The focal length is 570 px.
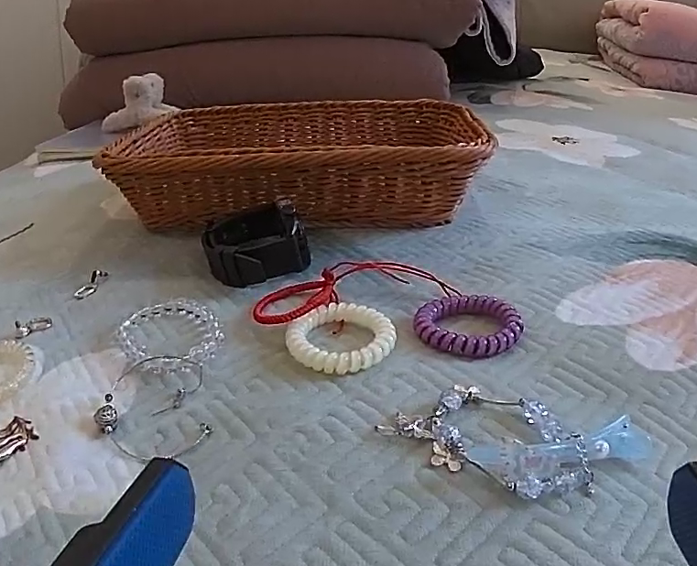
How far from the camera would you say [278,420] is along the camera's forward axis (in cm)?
23.2

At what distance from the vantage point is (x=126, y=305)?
0.33m

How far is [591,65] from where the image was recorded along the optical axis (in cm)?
141.5

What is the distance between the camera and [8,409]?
0.24 meters

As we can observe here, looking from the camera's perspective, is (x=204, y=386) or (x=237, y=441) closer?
(x=237, y=441)

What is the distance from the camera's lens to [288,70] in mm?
748

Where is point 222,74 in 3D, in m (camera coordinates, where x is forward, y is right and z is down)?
(0.753, -0.187, -0.295)

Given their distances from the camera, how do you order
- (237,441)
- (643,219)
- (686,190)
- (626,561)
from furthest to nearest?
(686,190) → (643,219) → (237,441) → (626,561)

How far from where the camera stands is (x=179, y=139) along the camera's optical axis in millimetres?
510

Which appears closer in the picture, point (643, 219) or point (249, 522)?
point (249, 522)

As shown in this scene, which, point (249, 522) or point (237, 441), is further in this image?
point (237, 441)

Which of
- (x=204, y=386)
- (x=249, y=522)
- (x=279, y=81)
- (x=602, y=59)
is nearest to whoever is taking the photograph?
(x=249, y=522)

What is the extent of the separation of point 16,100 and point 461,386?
67.59 inches

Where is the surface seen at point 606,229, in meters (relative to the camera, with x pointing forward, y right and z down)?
(0.395, 0.195, -0.042)

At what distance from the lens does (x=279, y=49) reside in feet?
2.45

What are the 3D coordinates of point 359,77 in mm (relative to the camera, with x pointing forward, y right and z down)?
(746, 9, -285)

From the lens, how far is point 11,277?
369 millimetres

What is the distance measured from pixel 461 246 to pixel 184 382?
0.20 metres

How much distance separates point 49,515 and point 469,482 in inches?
6.58

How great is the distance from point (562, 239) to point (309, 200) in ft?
0.59

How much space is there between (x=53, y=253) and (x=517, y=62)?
925mm

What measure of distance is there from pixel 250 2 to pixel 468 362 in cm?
66.6

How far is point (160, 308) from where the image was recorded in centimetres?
31.2
